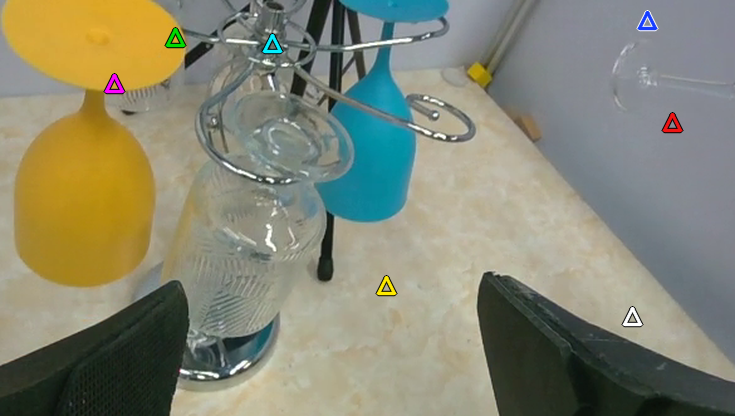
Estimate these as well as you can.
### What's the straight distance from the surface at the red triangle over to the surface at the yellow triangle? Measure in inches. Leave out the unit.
20.3

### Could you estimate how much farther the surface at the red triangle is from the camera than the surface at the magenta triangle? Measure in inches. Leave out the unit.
23.6

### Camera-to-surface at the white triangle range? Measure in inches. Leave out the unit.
29.0

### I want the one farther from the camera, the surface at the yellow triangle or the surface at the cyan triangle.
surface at the yellow triangle

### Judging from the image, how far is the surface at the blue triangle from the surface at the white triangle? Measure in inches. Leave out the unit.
17.1

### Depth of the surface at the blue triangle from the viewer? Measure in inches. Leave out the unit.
32.4

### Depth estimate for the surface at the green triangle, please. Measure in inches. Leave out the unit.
10.0

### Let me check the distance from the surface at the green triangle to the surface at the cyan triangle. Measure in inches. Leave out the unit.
2.6

